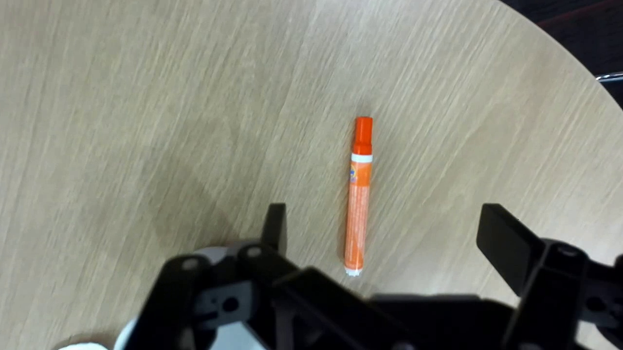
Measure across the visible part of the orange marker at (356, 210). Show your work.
Real span ~ 13.1 cm
Edge pixels: (351, 275), (365, 116)
Span in the image = sqrt((365 - 351)**2 + (275 - 116)**2) = 160 px
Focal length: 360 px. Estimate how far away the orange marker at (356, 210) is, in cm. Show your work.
Distance = focal length * real span / span in the image = 360 * 13.1 / 160 = 29.5 cm
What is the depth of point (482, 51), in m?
0.270
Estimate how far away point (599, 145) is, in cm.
30.3
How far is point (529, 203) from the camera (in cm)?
31.2
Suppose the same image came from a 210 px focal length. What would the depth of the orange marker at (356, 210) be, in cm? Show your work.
Distance = focal length * real span / span in the image = 210 * 13.1 / 160 = 17.2 cm
